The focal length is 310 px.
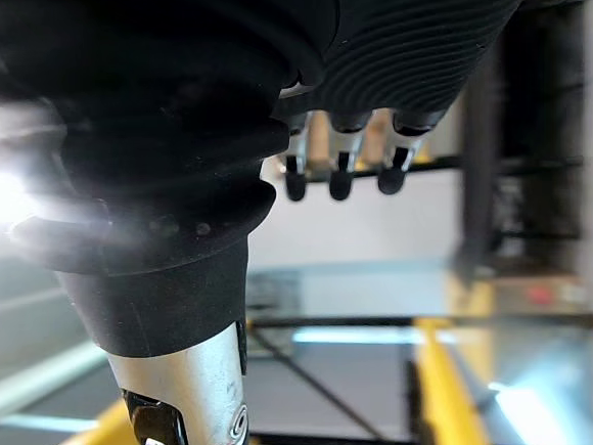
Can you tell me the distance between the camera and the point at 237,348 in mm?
87

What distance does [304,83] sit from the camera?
7.4 centimetres

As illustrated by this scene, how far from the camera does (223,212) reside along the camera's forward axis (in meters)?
0.07

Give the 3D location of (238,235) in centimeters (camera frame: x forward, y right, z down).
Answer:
(7.0, -1.3, 0.3)

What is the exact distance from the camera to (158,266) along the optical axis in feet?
0.20

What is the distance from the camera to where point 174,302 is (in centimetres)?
6.9

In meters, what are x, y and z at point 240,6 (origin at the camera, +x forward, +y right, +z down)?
(0.051, -0.009, -0.035)

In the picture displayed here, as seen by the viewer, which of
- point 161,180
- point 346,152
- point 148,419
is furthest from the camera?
point 346,152

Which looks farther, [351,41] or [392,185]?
[392,185]

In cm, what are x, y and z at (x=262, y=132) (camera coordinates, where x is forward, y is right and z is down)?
(6.6, -0.7, -1.9)

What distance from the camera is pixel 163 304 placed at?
0.225 ft

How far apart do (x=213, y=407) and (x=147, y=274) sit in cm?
4.5

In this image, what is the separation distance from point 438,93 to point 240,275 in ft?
0.27

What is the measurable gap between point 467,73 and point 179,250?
0.309 feet

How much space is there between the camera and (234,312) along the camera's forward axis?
8.2cm

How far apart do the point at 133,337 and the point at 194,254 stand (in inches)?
1.05

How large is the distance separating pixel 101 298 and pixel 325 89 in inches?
3.11

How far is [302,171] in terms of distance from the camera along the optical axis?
170 millimetres

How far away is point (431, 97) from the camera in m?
0.10

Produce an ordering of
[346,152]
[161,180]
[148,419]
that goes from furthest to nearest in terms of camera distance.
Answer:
[346,152] → [148,419] → [161,180]

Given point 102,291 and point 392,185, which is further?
point 392,185

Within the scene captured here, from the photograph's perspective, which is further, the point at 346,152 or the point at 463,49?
the point at 346,152

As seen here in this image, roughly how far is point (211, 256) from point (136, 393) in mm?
43
